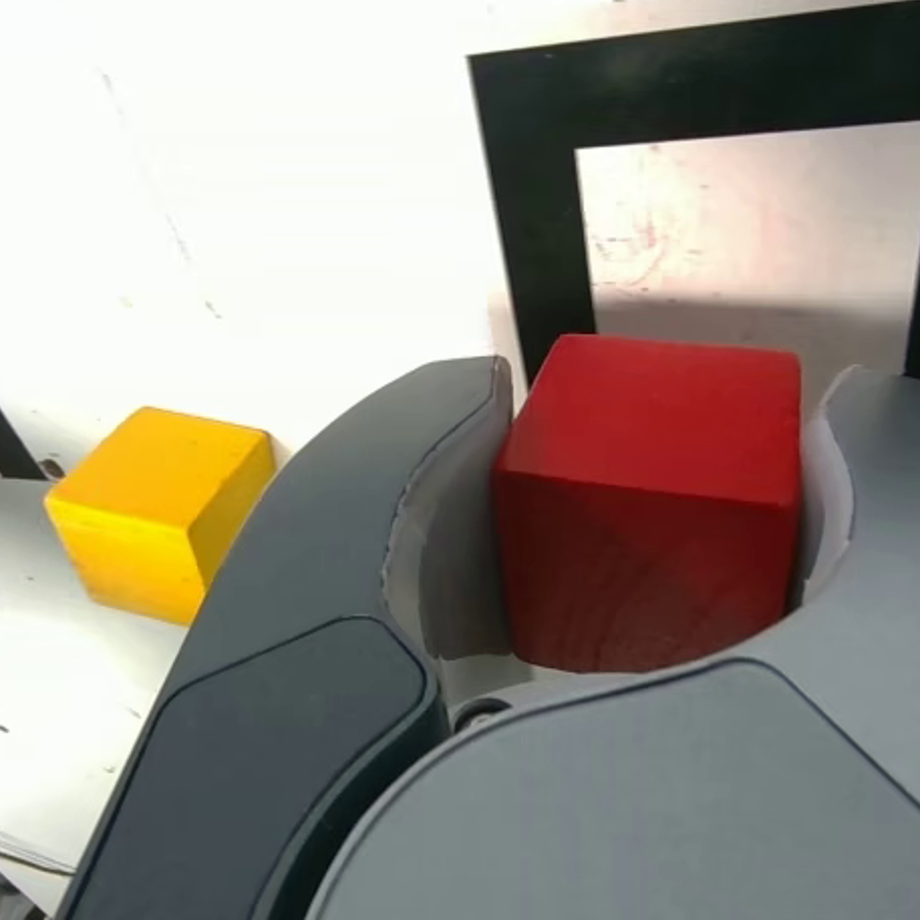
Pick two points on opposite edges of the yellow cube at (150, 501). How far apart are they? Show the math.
Real span ≈ 5.6 cm
Opposite edges: (95, 601), (197, 418)
Apparent span = √((197 − 95)² + (601 − 418)²) = 210 px
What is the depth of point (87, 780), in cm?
41.1
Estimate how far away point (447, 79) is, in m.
0.145
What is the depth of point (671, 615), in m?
0.108
